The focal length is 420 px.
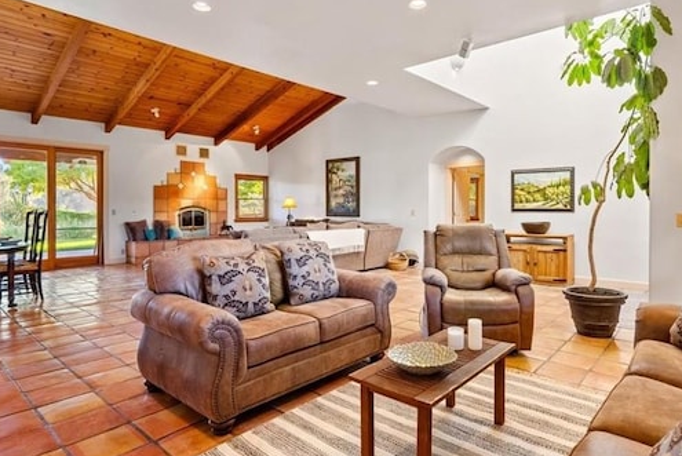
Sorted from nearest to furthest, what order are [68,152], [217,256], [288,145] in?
[217,256] → [68,152] → [288,145]

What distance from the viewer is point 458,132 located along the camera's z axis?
739 centimetres

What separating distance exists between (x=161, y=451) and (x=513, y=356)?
2537 millimetres

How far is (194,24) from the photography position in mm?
3804

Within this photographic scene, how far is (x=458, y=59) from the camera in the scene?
5.39 metres

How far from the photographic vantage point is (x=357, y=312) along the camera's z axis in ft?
9.77

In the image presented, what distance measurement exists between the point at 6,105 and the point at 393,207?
6.98 metres

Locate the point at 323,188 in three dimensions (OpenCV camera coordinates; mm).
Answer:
(-395, -951, 10010)

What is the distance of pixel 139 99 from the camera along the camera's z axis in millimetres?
8257

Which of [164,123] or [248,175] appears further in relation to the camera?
[248,175]

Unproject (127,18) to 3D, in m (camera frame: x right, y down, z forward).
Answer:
(-1.80, -1.79, 3.73)

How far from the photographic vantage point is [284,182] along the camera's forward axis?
1107cm

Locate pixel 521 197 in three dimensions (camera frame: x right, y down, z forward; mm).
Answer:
(2991, -503, 6719)

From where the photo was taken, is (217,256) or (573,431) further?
(217,256)

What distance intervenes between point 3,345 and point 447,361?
12.9ft

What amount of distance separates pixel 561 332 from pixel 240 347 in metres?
3.07

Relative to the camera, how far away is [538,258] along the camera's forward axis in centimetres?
615

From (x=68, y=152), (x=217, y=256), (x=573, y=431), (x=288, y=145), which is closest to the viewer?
(x=573, y=431)

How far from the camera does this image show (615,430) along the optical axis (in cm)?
136

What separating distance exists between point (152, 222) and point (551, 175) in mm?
8021

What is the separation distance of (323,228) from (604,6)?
18.3 feet

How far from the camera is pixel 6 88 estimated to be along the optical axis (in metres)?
7.14

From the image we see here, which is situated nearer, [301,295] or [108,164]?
[301,295]
